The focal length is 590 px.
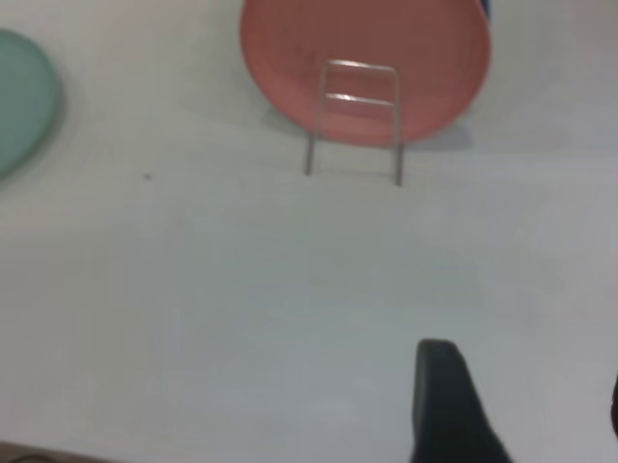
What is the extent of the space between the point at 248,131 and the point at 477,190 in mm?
220

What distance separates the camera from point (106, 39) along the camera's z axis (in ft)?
2.069

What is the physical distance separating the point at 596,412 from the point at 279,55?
381 mm

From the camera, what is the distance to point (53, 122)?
578 mm

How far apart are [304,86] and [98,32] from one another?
258mm

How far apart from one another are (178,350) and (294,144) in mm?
220

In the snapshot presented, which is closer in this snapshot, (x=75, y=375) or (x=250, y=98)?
(x=75, y=375)

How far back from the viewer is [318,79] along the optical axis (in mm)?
533

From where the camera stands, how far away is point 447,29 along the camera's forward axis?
1.593 ft

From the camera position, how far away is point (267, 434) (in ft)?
1.430

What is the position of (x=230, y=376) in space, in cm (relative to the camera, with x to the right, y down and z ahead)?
(-5.7, 10.9, 45.7)

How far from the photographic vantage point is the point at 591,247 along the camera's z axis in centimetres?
49.6

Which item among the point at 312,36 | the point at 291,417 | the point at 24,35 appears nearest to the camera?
the point at 291,417

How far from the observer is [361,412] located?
44.0cm

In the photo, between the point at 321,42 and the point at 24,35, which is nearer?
the point at 321,42

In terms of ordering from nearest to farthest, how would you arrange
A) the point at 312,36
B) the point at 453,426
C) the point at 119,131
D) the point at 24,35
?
the point at 453,426
the point at 312,36
the point at 119,131
the point at 24,35

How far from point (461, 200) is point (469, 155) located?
1.95 inches

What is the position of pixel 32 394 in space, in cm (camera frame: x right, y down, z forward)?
(-20.9, 12.2, 45.6)

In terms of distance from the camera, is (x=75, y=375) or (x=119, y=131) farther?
(x=119, y=131)

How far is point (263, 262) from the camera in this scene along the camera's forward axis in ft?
1.643

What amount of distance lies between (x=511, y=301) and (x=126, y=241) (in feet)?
1.075

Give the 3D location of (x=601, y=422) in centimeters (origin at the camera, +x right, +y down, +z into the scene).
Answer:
(21.6, 13.6, 42.9)

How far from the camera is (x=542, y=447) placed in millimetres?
424
